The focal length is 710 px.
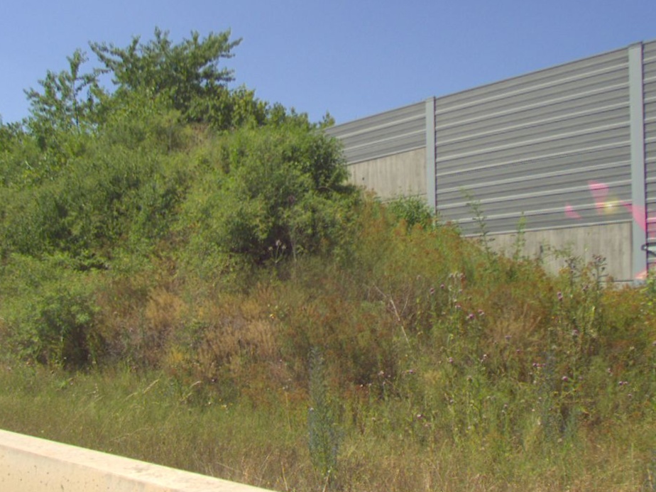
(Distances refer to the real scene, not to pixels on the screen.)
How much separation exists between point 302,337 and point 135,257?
3.79 metres

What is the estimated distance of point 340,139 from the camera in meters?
13.1

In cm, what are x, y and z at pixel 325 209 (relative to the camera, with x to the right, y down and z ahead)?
(-7, -55, 1107)

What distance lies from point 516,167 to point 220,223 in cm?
676

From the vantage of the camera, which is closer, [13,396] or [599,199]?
[13,396]

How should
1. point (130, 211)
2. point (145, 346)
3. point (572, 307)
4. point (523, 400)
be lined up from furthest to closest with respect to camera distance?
point (130, 211) → point (145, 346) → point (572, 307) → point (523, 400)

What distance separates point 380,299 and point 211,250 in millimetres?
3042

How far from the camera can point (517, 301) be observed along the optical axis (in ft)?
29.8

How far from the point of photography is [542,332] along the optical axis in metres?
8.76

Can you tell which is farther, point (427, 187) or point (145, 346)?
point (427, 187)

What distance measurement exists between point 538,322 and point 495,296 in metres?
0.60

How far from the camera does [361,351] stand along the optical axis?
8559mm

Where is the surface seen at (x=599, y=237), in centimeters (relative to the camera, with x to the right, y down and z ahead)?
(472, -12, 1355)

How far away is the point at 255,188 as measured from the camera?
37.4ft

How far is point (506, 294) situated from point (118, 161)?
9.02m

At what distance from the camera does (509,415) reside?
299 inches

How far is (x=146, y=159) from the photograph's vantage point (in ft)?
48.4

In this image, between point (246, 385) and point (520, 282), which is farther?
point (520, 282)

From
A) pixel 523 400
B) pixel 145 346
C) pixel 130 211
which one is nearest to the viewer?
pixel 523 400

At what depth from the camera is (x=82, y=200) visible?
543 inches

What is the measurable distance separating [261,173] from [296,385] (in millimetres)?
4256

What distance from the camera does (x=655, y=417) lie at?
25.8 ft

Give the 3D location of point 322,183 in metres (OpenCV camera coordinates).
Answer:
(-0.13, -1.08, 12.95)
